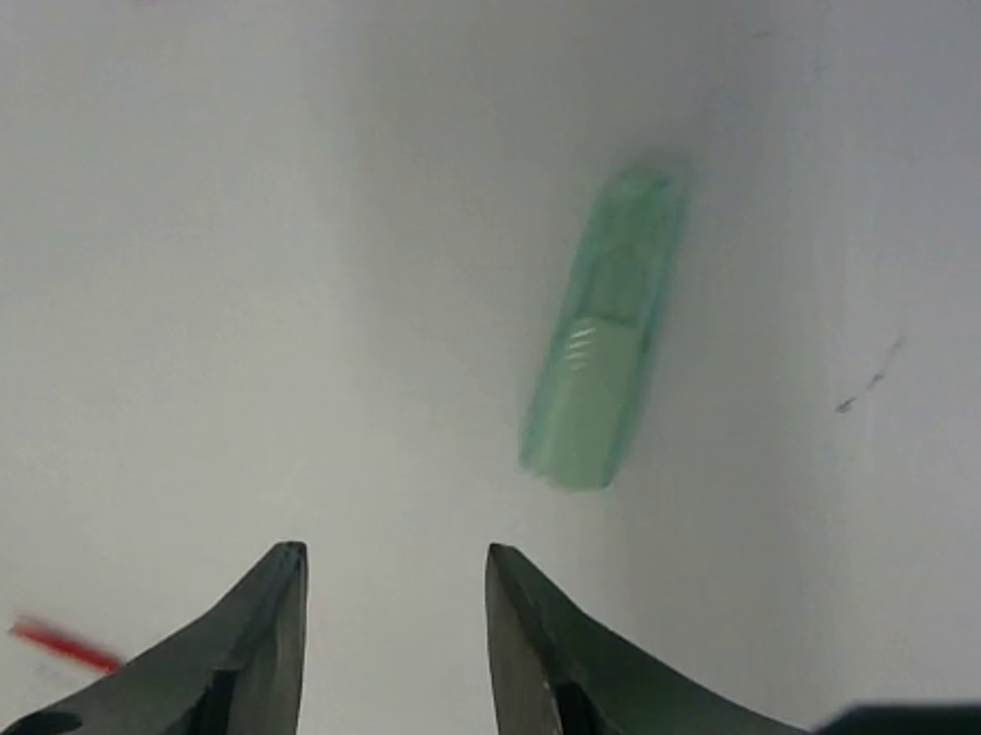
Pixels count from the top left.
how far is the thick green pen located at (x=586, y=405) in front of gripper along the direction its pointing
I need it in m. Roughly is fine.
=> ~0.09 m.
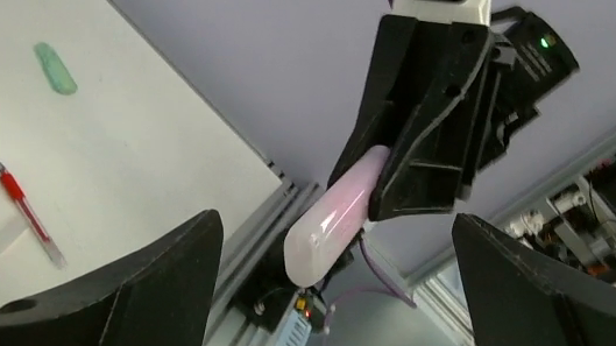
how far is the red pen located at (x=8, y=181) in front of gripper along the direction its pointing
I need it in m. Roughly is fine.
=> ~0.19 m.
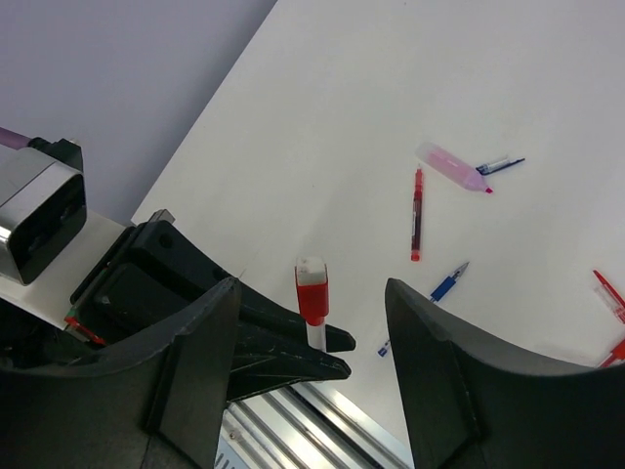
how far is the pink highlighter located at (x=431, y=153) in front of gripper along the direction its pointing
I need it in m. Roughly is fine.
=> ~0.30 m.
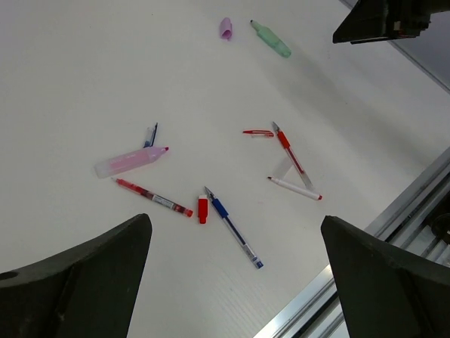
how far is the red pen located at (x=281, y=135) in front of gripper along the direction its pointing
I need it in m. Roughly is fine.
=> ~0.30 m.
